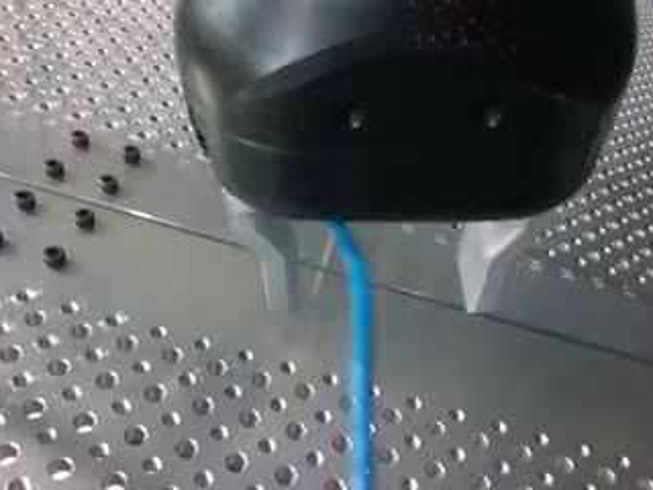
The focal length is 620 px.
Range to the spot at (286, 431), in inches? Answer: Roughly 10 inches.
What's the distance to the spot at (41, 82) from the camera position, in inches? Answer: 16 inches or so.
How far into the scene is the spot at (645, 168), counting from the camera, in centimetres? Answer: Close to 50 centimetres.
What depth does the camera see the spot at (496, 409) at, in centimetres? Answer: Close to 29 centimetres.
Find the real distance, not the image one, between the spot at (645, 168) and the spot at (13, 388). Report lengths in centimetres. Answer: Just about 47 centimetres.
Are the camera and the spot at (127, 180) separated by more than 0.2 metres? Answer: Yep
